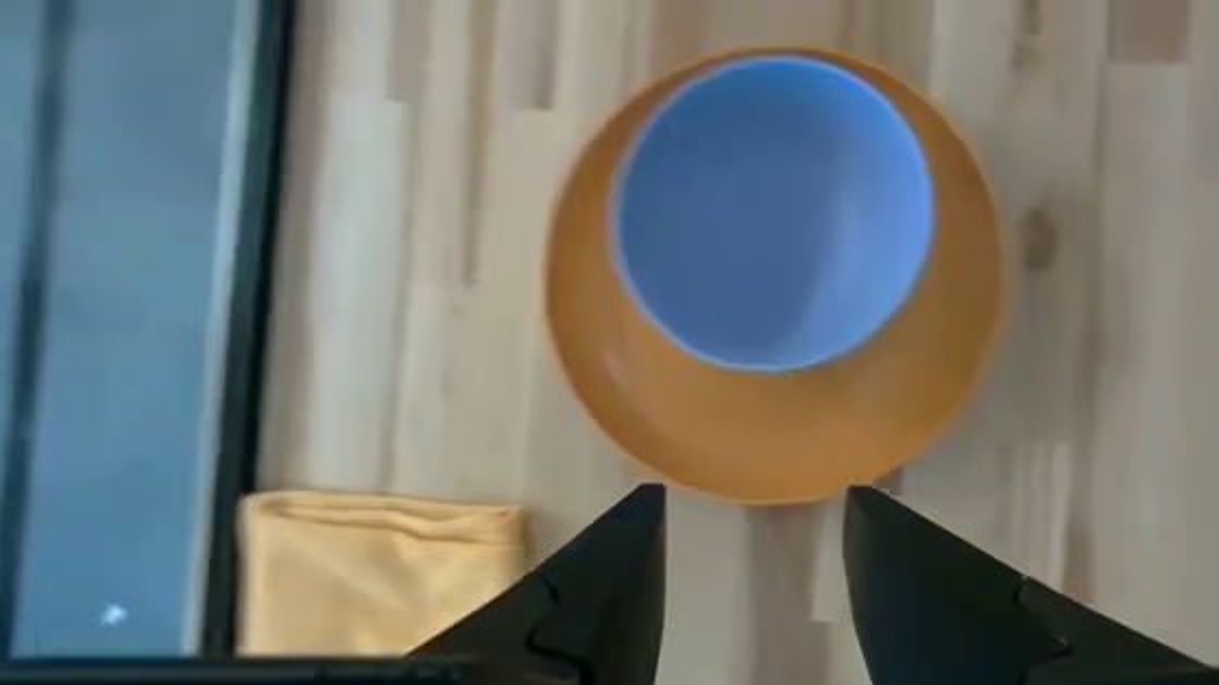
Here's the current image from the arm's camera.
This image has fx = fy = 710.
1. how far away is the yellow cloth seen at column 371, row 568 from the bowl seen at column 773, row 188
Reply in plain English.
Just about 32.3 centimetres.
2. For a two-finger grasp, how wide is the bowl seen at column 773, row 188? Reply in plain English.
That'd be about 14.8 centimetres.
